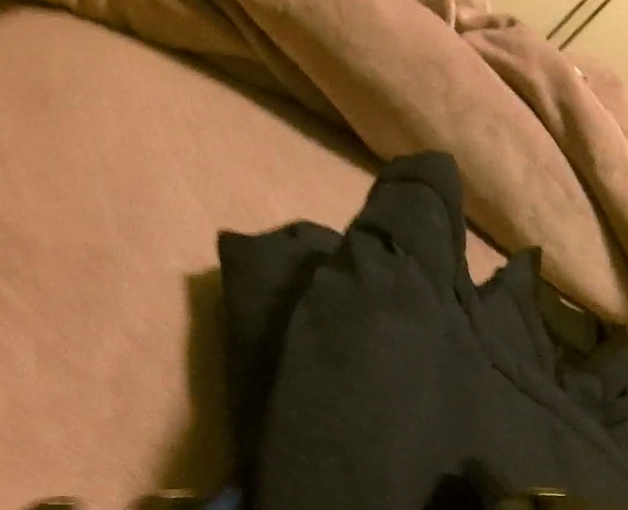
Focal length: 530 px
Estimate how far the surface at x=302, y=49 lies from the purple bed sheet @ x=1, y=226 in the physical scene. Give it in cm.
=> My estimate is 25.7 cm.
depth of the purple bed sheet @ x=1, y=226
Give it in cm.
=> Roughly 22.4 cm from the viewpoint.
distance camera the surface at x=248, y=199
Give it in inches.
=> Estimated at 12.9 in.
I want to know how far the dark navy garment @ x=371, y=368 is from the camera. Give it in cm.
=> Estimated at 14.3 cm.
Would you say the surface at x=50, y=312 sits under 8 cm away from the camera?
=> no
